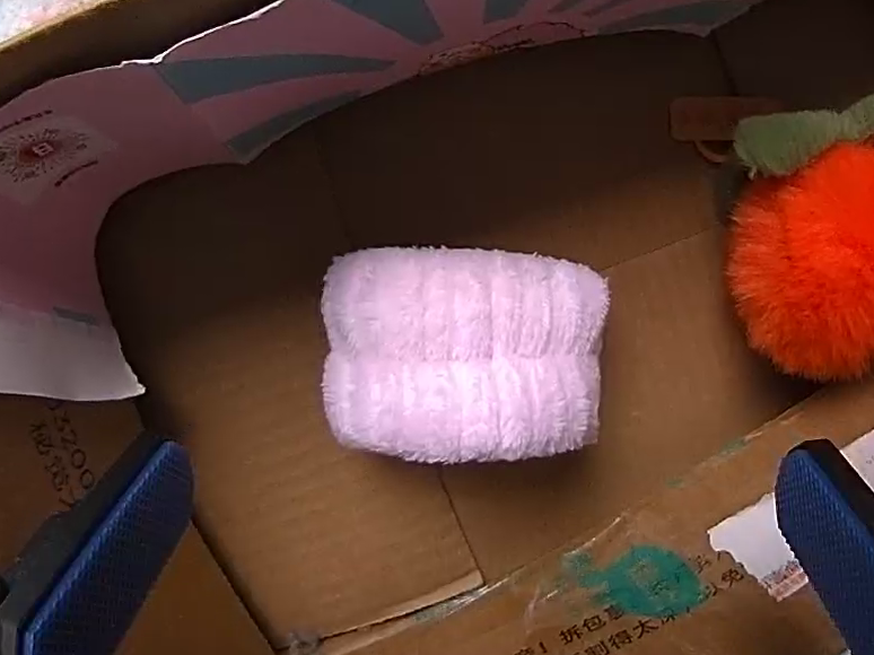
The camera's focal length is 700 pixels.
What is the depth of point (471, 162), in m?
0.204
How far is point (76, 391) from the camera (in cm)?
14.0
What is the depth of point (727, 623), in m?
0.142
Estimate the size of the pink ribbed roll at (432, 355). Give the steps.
True size ≈ 6.7 cm
Endpoints: (327, 352), (599, 360)
Apparent size = sqrt((599 - 327)^2 + (360 - 352)^2) = 272 px
